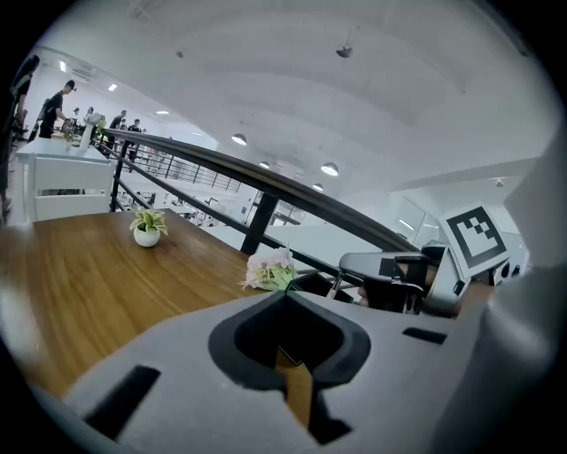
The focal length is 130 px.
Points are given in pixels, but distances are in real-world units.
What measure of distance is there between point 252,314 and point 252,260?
0.223m

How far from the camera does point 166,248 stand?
0.859 ft

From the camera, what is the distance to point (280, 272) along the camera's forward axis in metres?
0.301

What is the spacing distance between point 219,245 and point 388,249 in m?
0.595

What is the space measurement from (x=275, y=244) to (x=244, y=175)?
0.280 meters

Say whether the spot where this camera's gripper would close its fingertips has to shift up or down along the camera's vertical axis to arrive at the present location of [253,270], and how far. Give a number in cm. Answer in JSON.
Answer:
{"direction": "down", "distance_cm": 4.2}

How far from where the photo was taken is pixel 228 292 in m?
0.247

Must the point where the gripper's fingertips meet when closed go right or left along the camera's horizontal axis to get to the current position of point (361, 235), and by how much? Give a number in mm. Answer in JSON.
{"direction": "right", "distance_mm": 265}

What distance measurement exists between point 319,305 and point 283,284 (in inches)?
9.30

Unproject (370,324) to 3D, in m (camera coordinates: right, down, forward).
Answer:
(0.048, 0.053, 0.055)

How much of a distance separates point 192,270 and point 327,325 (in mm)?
295

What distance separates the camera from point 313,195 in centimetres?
42.6

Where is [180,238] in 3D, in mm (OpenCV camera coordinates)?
(-295, 37, 328)

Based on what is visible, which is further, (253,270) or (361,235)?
(361,235)

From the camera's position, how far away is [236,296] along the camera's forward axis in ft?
0.809

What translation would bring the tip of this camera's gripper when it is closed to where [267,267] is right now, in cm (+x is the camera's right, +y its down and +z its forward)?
(-4.2, 3.9, 18.2)

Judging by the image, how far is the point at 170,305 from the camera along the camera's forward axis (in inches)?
6.12

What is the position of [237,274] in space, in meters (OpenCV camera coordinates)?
(-0.114, 0.122, 0.316)

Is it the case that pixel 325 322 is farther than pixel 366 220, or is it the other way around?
pixel 366 220

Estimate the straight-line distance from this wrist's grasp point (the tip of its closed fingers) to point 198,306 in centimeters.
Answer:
18.7

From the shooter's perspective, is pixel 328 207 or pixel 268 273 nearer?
pixel 268 273

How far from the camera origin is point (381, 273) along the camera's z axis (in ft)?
0.387

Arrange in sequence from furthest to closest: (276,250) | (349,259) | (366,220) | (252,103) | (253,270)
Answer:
(252,103)
(366,220)
(276,250)
(253,270)
(349,259)

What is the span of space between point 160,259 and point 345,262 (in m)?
0.353

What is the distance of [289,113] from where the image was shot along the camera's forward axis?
3252mm

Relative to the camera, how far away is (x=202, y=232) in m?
0.426

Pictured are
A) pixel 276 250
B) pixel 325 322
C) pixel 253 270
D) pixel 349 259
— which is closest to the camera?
pixel 325 322
